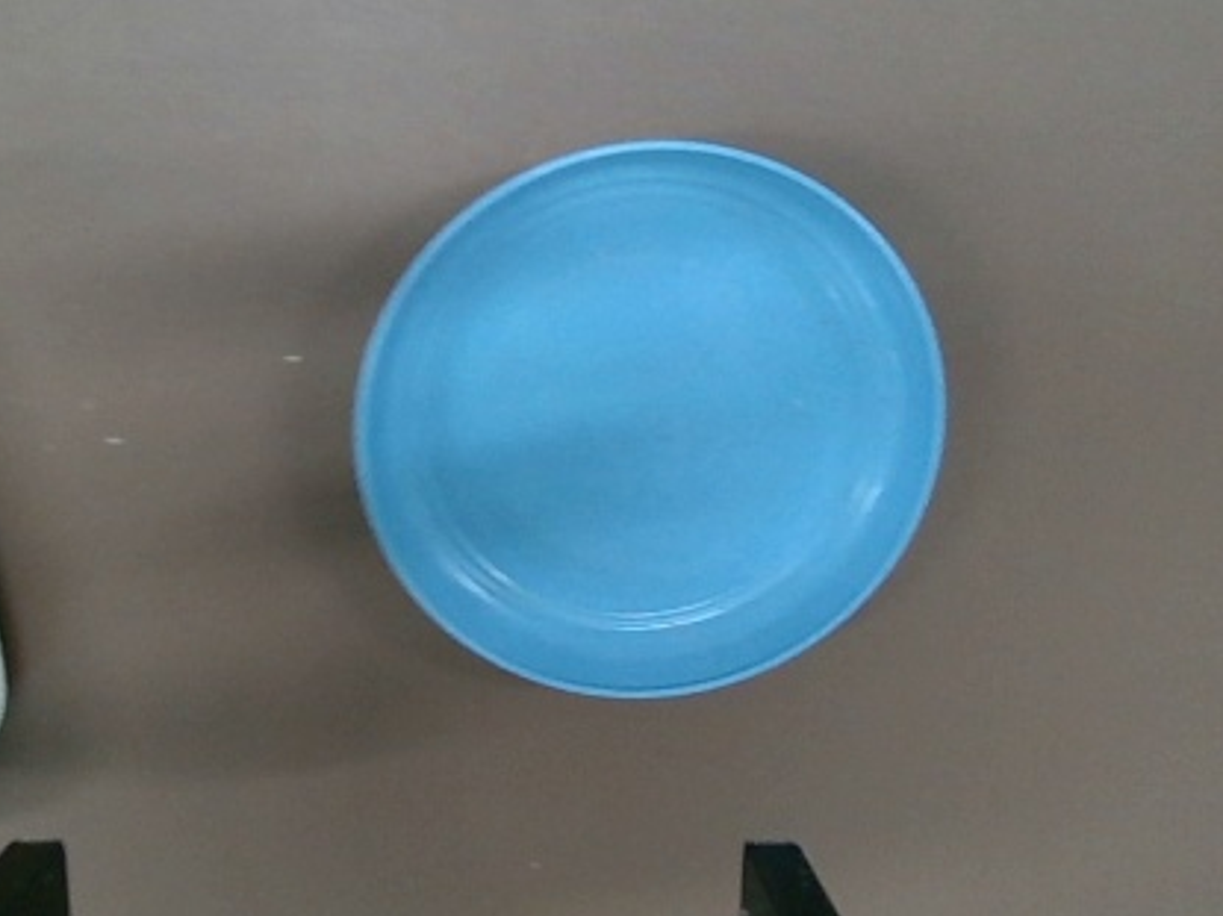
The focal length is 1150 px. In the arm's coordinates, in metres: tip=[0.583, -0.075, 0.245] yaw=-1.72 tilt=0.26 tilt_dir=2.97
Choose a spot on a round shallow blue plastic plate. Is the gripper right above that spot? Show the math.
Round shallow blue plastic plate: pixel (652, 399)
Spot straight below the gripper: (453, 370)
Gap right in the image ≈ 0.070 m
Gap up in the image ≈ -0.013 m
Image right, in the arm's axes = (cos(yaw), sin(yaw)) = (cos(-1.72), sin(-1.72)) = (-0.149, -0.989)
Image up, in the arm's axes = (-sin(yaw), cos(yaw)) = (0.989, -0.149)
Move = gap right · image right + gap up · image up = 0.070 · (-0.149, -0.989) + (-0.013) · (0.989, -0.149) = (-0.023, -0.067) m
Goal = tip + move = (0.583, -0.075) + (-0.023, -0.067) = (0.560, -0.142) m
Length of the move = √((-0.023)² + (-0.067)²) = 0.071 m
Lined up (within 0.02 m)? 0.071 ≥ 0.02, so no
